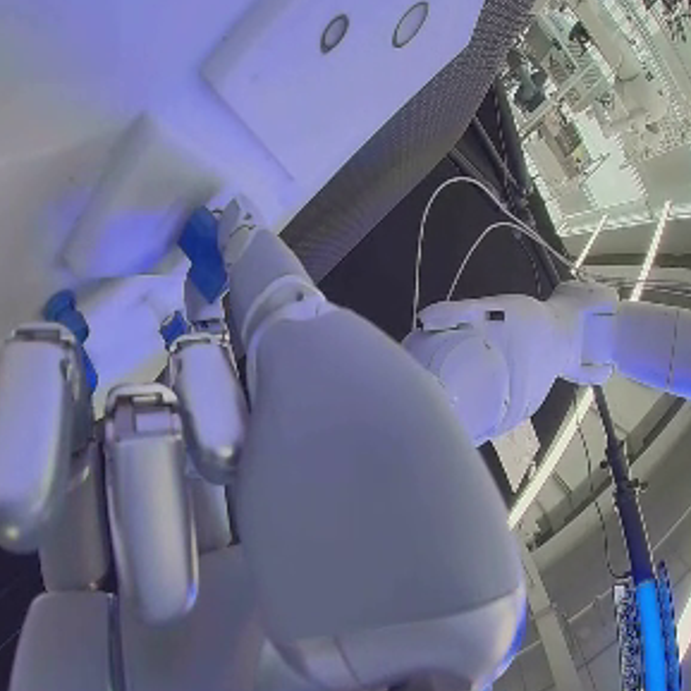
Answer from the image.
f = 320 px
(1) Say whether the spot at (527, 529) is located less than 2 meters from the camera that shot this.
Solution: no
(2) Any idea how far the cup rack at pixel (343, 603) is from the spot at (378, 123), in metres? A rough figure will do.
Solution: cup rack not found
